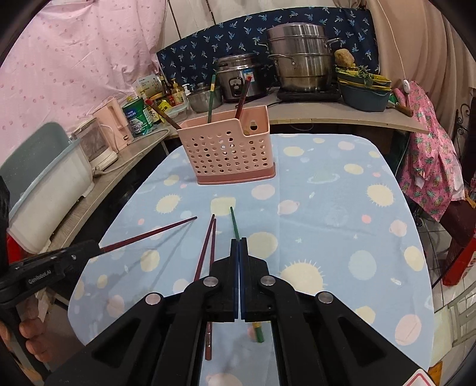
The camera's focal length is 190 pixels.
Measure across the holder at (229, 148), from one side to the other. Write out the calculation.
Real size ≈ 16.0 cm
Edges: (221, 112), (232, 183)
Size in pixels = sqrt((232 - 221)^2 + (183 - 112)^2) = 72 px
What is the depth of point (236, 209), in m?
0.347
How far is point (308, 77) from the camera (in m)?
0.600
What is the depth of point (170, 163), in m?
0.556
